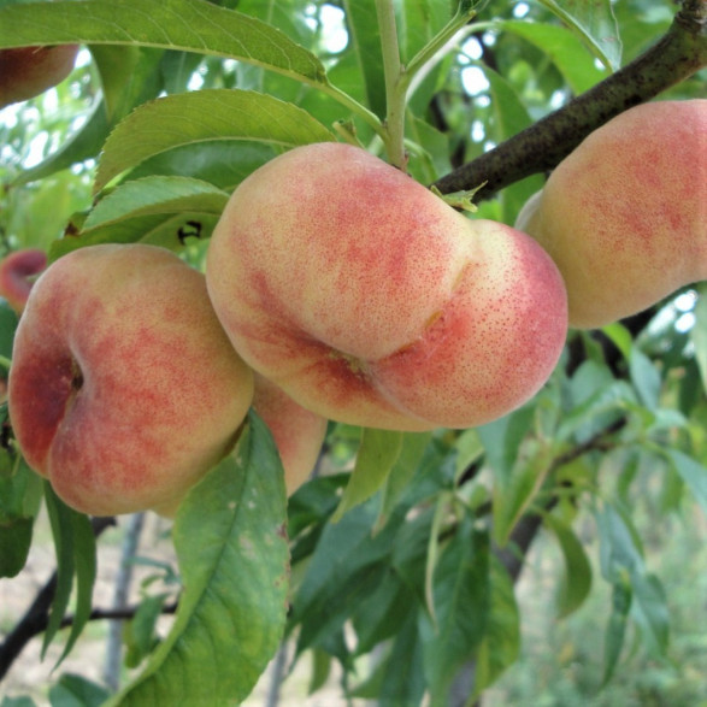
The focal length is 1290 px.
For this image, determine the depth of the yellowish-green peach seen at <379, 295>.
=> 236mm
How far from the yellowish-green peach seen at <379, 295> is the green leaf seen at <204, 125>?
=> 62mm
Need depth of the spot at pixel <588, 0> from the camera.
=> 281mm
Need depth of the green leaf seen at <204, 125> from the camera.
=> 270mm
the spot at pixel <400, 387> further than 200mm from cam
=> yes
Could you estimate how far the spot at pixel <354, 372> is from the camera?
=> 262mm
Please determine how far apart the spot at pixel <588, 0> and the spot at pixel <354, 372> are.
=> 98mm
